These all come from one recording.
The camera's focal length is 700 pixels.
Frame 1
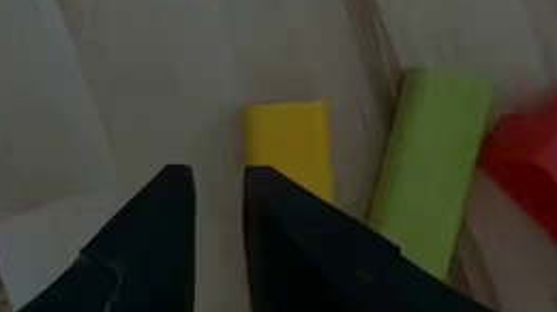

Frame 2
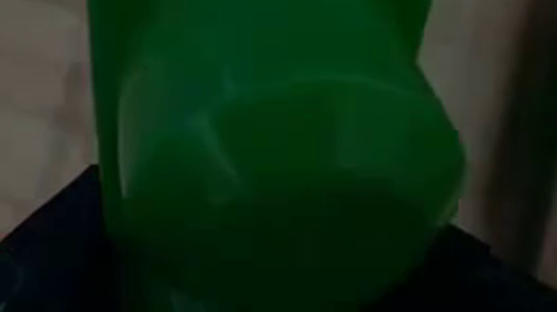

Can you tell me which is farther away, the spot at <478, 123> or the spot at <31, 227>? the spot at <478, 123>
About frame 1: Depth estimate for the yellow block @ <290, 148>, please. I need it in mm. 208 mm
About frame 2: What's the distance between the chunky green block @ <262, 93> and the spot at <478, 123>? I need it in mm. 278 mm
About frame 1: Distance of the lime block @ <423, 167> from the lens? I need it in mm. 216 mm
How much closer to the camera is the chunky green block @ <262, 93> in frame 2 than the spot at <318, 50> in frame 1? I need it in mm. 162 mm
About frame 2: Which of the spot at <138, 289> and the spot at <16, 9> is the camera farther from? the spot at <16, 9>
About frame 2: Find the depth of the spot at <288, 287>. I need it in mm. 70 mm
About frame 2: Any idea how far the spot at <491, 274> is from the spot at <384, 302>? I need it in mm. 12 mm
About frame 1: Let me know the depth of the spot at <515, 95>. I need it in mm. 235 mm
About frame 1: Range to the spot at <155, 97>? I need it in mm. 214 mm
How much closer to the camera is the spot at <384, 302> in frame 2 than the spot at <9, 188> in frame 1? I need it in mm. 127 mm
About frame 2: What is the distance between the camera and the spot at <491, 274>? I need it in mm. 76 mm
